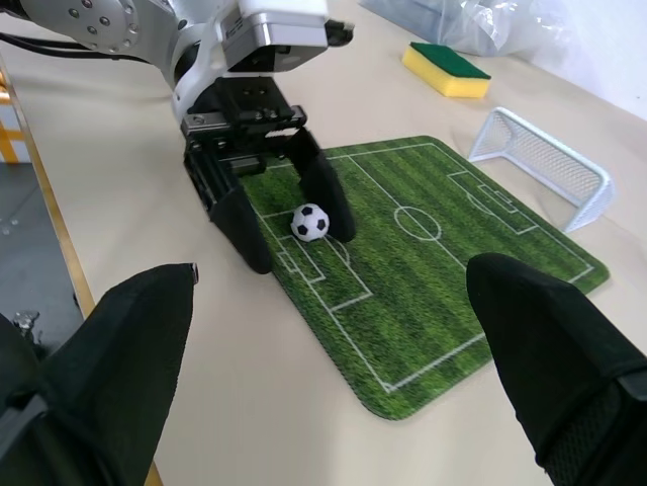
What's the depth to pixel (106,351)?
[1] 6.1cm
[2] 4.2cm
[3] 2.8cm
[1]
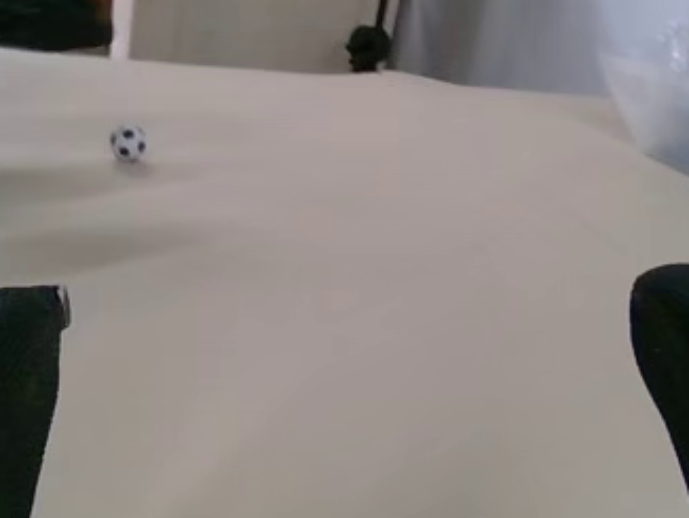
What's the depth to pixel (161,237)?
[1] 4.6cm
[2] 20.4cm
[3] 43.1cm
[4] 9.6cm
[3]
